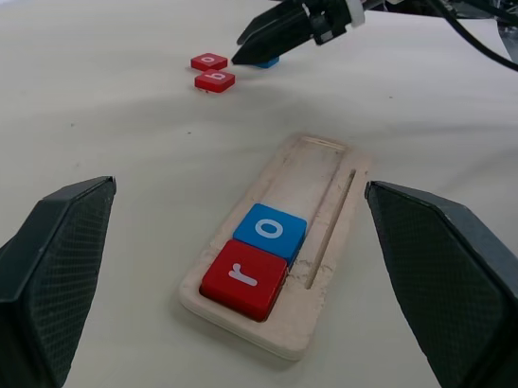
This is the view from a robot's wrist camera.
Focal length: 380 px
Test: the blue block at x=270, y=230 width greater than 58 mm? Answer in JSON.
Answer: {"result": false}
